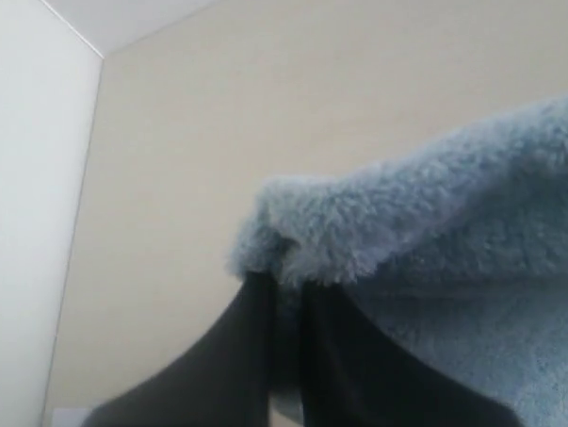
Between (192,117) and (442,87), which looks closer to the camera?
(442,87)

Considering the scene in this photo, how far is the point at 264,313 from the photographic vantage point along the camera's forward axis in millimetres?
90

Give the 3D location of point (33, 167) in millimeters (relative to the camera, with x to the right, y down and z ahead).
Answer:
(-304, -56, 568)

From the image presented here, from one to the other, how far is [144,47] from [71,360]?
45.8cm

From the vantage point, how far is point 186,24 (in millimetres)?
687

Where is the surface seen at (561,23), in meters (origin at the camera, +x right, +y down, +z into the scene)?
(0.251, -0.172, 0.414)

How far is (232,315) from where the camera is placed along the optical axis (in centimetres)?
8.9

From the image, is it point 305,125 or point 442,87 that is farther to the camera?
point 305,125

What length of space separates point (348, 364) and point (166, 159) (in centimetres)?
54.3

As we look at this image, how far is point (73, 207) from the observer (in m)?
0.614

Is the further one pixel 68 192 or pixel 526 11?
pixel 68 192

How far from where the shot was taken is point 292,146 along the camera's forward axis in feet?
1.645

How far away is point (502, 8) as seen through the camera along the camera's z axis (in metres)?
0.449

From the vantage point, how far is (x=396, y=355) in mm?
75

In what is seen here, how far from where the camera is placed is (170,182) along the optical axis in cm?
56.2

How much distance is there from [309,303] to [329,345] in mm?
18

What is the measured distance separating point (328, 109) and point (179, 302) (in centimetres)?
25.7
